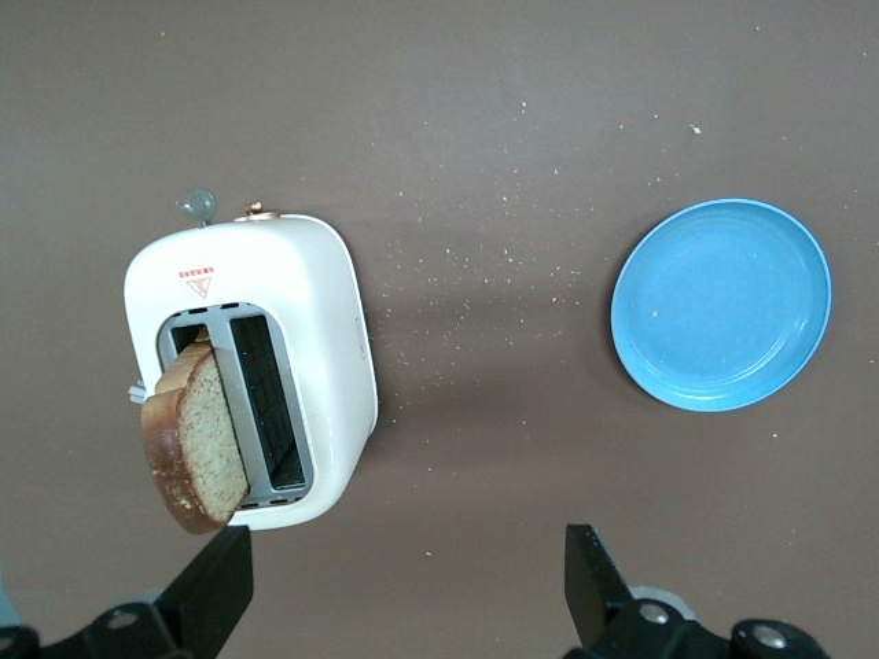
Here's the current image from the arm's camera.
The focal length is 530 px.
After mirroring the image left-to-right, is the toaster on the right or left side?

right

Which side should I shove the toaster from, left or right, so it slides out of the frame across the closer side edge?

right

